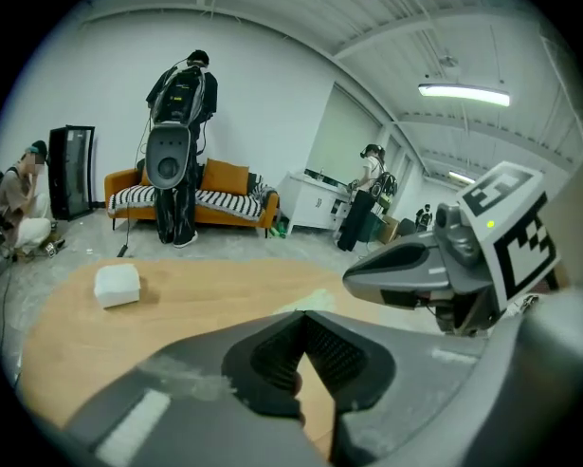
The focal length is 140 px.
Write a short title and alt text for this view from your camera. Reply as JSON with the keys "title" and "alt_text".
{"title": "Gripper Over a Table in a Shared Workspace", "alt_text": "Wide-angle view past dark gripper jaws to a table with a small block-like item on it, with several people and a sofa in the room behind."}
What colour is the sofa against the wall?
The sofa is orange-brown.
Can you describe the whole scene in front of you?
You are looking over a light wooden table with a small white item on it, and your dark gripper jaws are in the foreground. A second gripper-like device with black-and-white square markers is on the right. Behind the table is a bright room with a sofa, a white cabinet and several people, some of them wearing equipment on their backs.
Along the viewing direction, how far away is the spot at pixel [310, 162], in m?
That's 2.17 meters.
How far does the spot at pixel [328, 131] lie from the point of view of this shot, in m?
The depth is 2.02 meters.
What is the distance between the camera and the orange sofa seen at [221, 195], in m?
About 1.37 meters from the camera.
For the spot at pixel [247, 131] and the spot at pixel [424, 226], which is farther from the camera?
The spot at pixel [424, 226], it's more distant.
